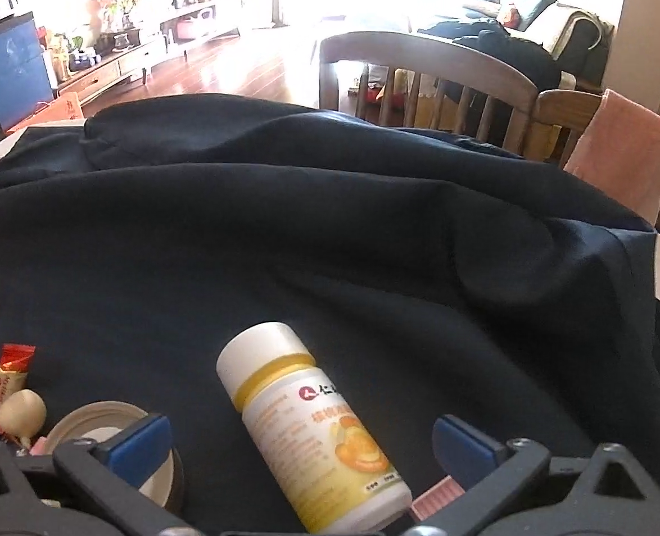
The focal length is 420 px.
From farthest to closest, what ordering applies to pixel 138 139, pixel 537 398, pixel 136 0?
pixel 136 0 > pixel 138 139 > pixel 537 398

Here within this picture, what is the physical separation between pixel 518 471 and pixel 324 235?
0.204 metres

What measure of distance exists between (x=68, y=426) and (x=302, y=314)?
148 mm

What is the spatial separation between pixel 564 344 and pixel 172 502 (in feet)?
0.678

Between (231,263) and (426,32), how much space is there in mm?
2003

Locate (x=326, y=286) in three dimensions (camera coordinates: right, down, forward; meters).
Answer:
(-0.002, 0.011, 0.256)

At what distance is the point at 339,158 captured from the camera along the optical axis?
28.8 centimetres

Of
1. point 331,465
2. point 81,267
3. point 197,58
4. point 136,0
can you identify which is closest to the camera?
point 331,465

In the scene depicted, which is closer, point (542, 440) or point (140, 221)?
point (542, 440)

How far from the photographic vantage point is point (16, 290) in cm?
26.7

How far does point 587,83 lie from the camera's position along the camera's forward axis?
55.74 inches

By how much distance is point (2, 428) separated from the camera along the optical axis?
16.6 cm

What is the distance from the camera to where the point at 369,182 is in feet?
0.849

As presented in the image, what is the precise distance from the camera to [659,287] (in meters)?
0.293

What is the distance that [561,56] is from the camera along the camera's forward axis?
1.397m

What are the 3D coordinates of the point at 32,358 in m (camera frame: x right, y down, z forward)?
(-0.198, 0.054, 0.224)

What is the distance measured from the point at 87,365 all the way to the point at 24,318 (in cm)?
8.3

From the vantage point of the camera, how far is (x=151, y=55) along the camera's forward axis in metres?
2.691

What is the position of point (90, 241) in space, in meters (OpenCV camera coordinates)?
(-0.182, -0.025, 0.285)

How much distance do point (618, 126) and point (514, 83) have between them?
206 millimetres

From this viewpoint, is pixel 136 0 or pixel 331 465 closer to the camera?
pixel 331 465

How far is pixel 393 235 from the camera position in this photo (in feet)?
0.835
